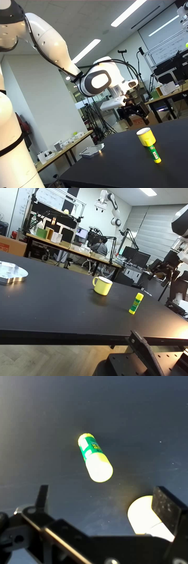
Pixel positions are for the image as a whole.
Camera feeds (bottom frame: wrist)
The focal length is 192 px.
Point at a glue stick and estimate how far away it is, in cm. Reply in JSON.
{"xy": [94, 455], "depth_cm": 27.4}
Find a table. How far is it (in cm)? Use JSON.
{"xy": [2, 433], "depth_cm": 33.5}
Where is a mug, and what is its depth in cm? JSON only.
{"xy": [144, 515], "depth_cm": 38.3}
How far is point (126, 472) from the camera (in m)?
0.394
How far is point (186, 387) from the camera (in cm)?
32.2
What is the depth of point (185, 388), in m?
0.323
